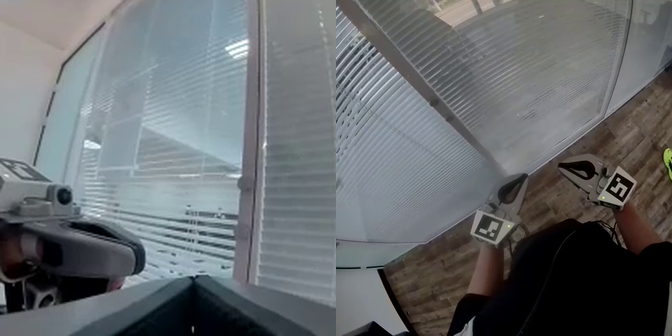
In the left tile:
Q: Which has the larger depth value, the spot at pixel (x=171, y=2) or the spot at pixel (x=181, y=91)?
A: spot at pixel (x=171, y=2)
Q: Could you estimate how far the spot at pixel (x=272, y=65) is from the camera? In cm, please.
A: 49.2
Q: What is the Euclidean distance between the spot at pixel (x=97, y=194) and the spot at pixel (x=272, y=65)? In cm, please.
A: 76.9
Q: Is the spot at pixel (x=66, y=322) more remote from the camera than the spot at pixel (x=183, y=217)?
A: No.
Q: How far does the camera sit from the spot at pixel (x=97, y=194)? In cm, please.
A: 95.9
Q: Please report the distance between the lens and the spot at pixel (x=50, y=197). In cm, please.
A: 24.2
